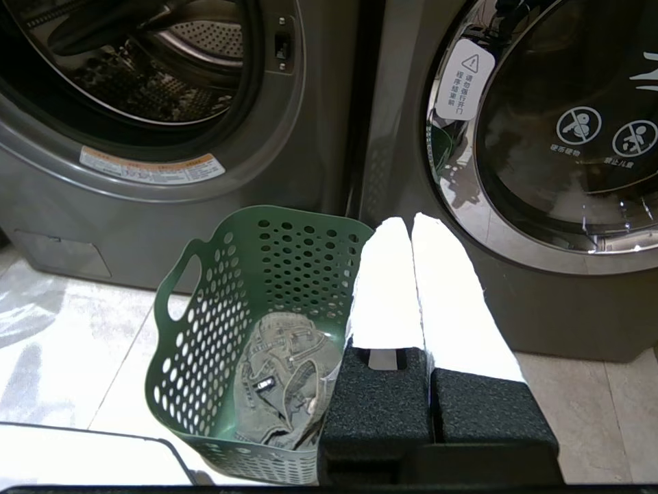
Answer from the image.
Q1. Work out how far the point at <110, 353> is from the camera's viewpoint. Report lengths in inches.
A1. 37.0 inches.

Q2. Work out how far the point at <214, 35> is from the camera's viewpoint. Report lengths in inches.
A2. 44.7 inches.

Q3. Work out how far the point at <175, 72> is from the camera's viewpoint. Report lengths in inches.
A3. 43.2 inches.

